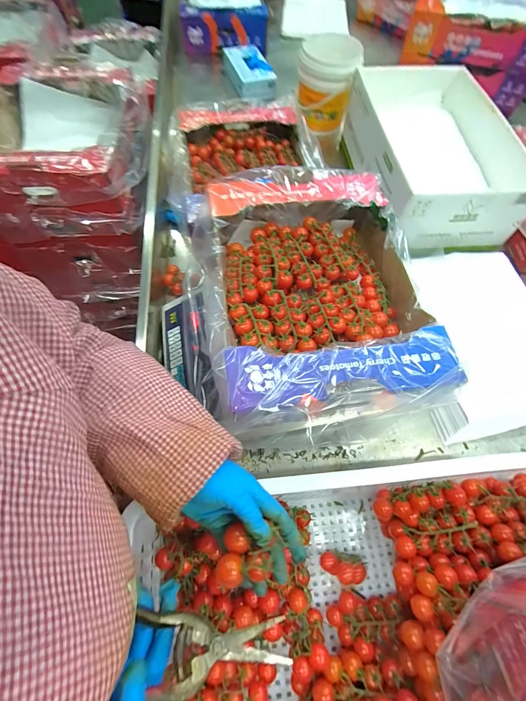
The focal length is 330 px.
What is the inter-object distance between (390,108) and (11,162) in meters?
0.953

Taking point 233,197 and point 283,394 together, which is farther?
point 233,197

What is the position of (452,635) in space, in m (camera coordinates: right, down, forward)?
(0.185, 0.279, 0.318)

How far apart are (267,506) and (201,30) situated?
152.3 cm

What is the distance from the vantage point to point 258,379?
39.2 centimetres

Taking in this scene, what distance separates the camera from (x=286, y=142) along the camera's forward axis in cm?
86.8

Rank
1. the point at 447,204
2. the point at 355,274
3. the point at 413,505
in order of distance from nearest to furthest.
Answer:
the point at 413,505
the point at 355,274
the point at 447,204

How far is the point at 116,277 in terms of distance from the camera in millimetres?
934

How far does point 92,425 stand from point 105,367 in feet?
0.182

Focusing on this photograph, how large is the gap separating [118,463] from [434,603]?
39.8 centimetres

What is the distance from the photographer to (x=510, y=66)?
99.4 cm

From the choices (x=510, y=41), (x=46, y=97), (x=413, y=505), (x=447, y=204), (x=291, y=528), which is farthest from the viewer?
(x=510, y=41)

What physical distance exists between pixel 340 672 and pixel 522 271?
2.825ft

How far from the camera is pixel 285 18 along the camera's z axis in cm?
151.5

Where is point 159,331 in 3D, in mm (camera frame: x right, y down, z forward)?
(-222, -41, 695)

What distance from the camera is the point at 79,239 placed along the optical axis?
30.69 inches

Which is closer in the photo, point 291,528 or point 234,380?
point 291,528

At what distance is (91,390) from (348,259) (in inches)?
16.66

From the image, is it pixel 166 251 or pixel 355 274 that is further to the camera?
pixel 166 251

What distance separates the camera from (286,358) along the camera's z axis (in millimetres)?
401

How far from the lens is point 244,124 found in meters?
0.860

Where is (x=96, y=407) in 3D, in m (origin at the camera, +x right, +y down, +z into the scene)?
(-0.155, 0.053, 0.302)

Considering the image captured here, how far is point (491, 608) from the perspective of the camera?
1.020 feet
